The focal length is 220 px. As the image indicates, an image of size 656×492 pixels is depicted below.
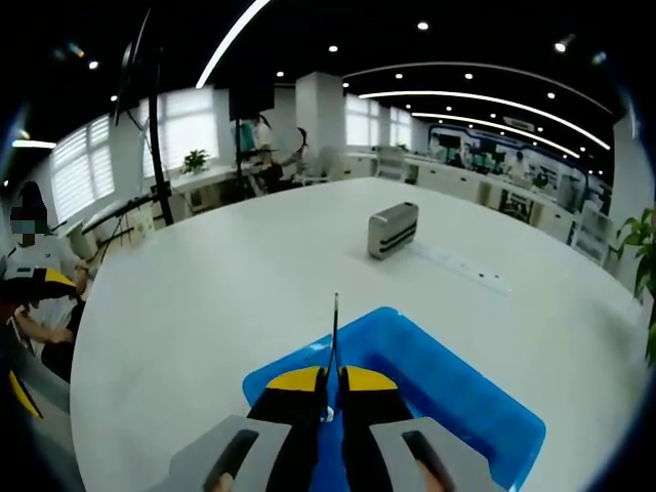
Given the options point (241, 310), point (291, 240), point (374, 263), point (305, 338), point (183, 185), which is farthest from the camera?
point (183, 185)

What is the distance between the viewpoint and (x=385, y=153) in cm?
254.0

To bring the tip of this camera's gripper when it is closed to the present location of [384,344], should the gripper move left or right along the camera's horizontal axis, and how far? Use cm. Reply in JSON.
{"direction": "right", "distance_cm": 4.0}

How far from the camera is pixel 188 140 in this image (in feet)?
9.51

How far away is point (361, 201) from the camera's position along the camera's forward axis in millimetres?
614

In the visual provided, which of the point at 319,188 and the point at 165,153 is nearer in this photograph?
the point at 319,188

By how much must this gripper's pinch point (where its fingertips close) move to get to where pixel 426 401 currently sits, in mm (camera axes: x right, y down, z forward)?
(71, 46, 6)

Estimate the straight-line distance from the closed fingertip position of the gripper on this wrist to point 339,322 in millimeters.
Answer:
93

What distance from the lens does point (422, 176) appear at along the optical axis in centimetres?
230.1

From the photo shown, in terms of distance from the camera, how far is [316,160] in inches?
81.16

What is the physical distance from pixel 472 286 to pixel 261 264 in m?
0.31

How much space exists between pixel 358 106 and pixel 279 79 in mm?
2153

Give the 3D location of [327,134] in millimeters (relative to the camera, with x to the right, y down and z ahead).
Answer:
(-59, -2438, 3611)

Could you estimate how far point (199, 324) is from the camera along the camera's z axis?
0.21 metres

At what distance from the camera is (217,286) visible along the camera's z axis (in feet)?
0.88

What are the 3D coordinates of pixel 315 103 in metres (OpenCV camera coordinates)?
(-0.277, -2.877, 3.120)

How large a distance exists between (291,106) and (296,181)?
3.15 meters

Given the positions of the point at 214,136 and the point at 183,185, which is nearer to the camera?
the point at 183,185

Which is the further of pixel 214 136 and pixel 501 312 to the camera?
pixel 214 136

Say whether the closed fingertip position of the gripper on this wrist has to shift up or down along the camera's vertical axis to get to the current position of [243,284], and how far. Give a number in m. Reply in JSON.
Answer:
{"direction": "up", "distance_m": 0.033}

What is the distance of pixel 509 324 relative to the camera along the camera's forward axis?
0.19 metres

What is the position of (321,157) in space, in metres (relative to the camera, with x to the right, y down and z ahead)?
(-0.098, -1.118, 2.103)

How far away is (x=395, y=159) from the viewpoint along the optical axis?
2.48 metres

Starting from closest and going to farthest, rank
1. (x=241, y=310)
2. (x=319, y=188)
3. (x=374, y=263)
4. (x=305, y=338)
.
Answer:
(x=305, y=338) → (x=241, y=310) → (x=374, y=263) → (x=319, y=188)

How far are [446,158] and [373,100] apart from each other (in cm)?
245.2

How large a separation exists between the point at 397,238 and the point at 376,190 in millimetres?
485

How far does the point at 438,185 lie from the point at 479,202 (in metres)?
0.55
